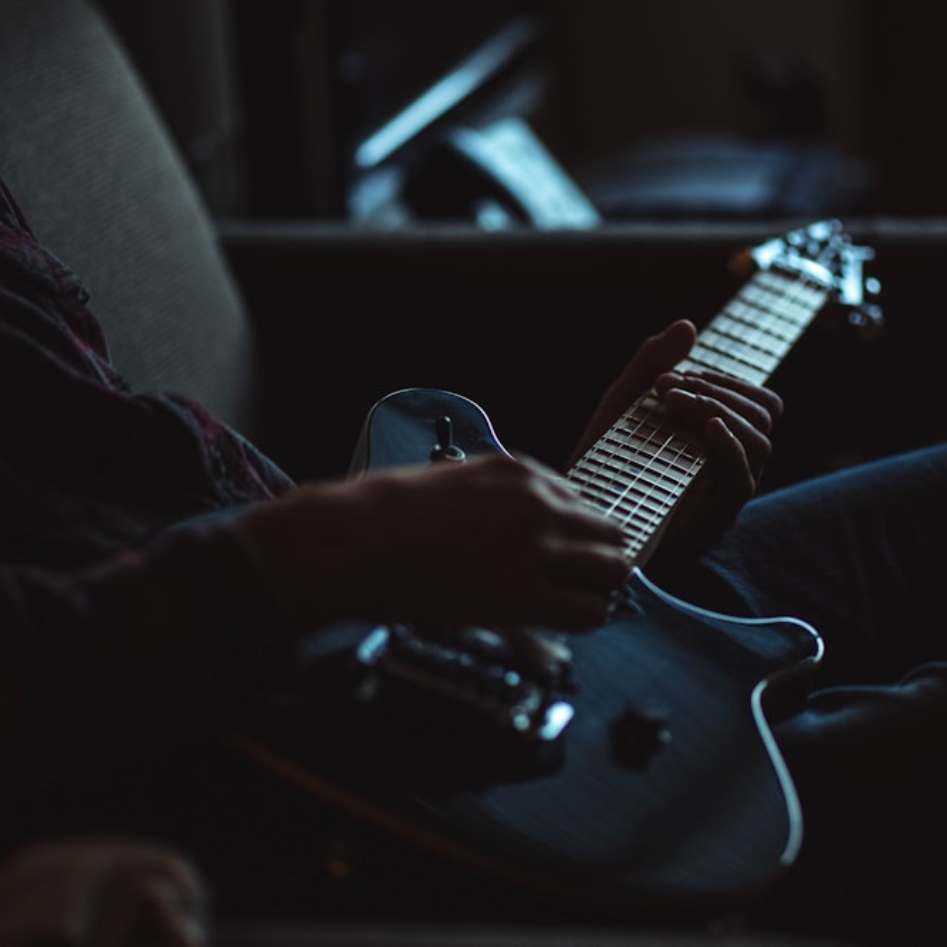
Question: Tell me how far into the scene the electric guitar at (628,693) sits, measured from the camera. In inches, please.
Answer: About 77.0 in

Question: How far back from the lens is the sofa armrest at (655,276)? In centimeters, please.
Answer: About 275.2 cm

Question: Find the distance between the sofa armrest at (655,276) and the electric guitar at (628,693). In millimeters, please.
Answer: About 896 mm

